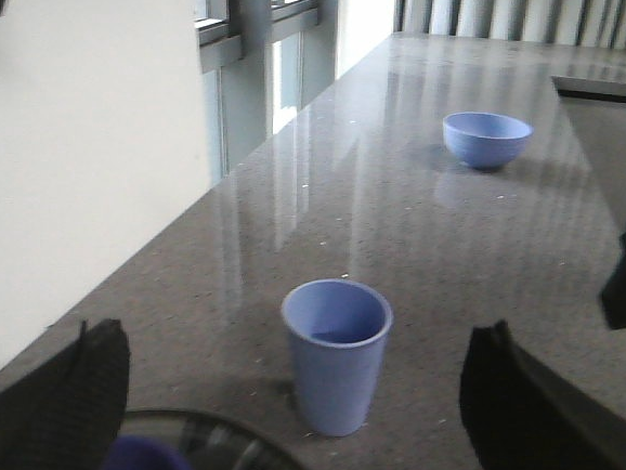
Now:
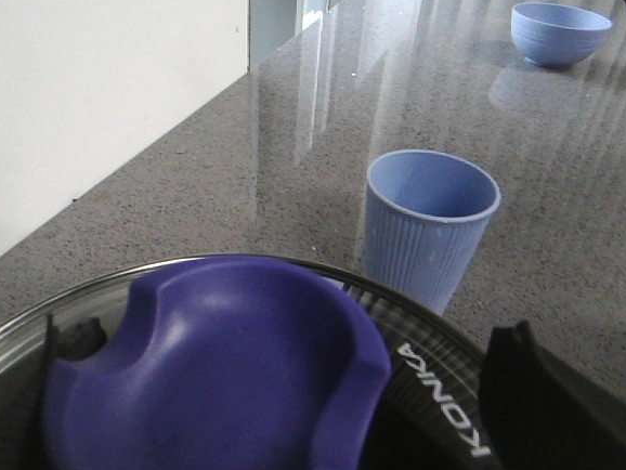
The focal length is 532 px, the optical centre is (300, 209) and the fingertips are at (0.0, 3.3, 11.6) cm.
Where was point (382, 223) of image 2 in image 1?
[297, 346]
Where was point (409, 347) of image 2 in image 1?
out of view
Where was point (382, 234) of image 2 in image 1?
[299, 354]
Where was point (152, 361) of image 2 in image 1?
out of view
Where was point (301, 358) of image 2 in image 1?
out of view
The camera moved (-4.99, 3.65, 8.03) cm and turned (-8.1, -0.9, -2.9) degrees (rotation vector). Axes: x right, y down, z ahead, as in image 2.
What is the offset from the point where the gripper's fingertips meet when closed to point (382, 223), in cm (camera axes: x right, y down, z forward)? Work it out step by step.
Match in image 1: (297, 346)
Lens distortion: small
With the camera's turn undone = (297, 346) rotated by (8.1, 0.9, 2.9) degrees = (300, 268)
Shift in x = 300 - 382 = -82 px
Pixels from centre = 300 - 300 = 0 px
Depth = (focal length × move right - pixels from centre × move ahead) / shift = (532 × (-4.99) - 0 × 8.03) / (-82) = (-2654.68 - 0) / (-82) = -2654.68 / (-82) = 32.4 cm
Right of the camera = (x - centre x) × depth / focal length = (382 - 300) × 32.4 / 532 = 5.0 cm
Down from the camera = (y - centre y) × depth / focal length = (223 - 209) × 32.4 / 532 = 0.9 cm
From the fingertips = (right, down, depth) - fingertips = (5.0, 0.9, 32.4) - (0.0, 3.3, 11.6) = (5.0, -2.4, 20.8) cm
Would closing now pinch that exact spot? no
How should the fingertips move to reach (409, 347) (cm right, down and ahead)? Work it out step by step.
Match in image 1: out of view, so can't triangulate
Depth by eye ≈ 15.9 cm
Right of the camera = (x - centre x) × depth / focal length = (409 - 300) × 15.9 / 532 = 3.3 cm
Down from the camera = (y - centre y) × depth / focal length = (347 - 209) × 15.9 / 532 = 4.1 cm
From the fingertips = (right, down, depth) - fingertips = (3.3, 4.1, 15.9) - (0.0, 3.3, 11.6) = (3.3, 0.8, 4.3) cm
Would closing now pinch that exact spot? no
